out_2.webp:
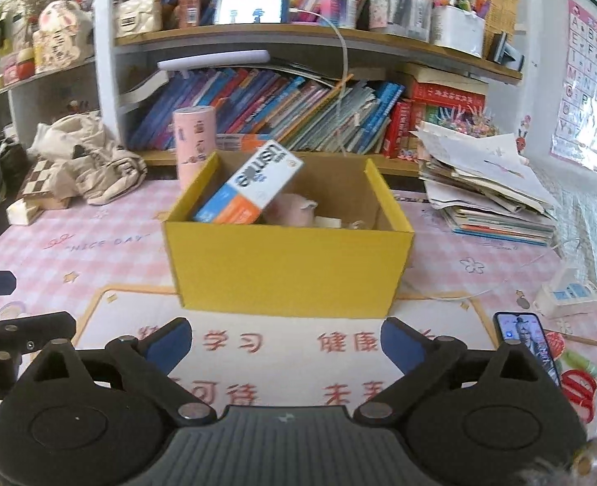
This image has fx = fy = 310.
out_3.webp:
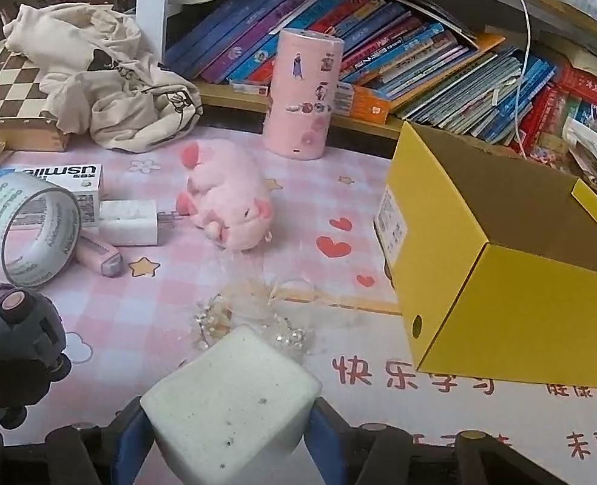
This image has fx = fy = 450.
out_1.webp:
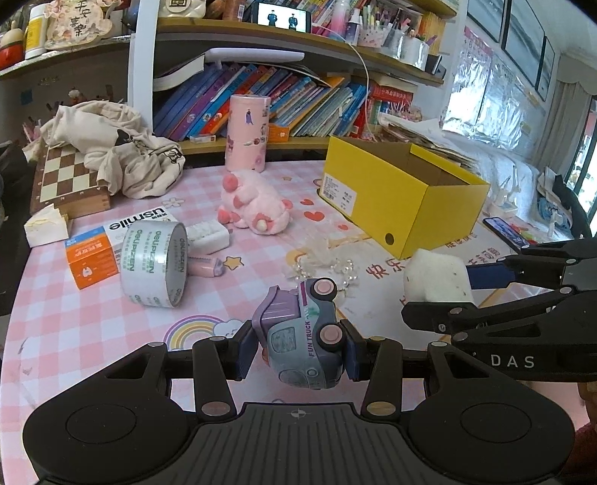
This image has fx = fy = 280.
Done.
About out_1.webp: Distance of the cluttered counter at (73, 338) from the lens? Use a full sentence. Relative to the camera, the cluttered counter at (73, 338) sits at a depth of 19.9 cm.
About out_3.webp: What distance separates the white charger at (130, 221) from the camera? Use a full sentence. The white charger at (130, 221) sits 36.0 cm from the camera.
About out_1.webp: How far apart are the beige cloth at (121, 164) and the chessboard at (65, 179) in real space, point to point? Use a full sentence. Going straight from the beige cloth at (121, 164) to the chessboard at (65, 179) covers 10.6 cm.
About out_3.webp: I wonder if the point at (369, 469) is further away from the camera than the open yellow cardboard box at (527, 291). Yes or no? no
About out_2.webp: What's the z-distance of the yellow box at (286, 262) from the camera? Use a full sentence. From where the picture was taken, the yellow box at (286, 262) is about 29.6 cm away.
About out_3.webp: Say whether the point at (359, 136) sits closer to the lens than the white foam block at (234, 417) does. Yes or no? no
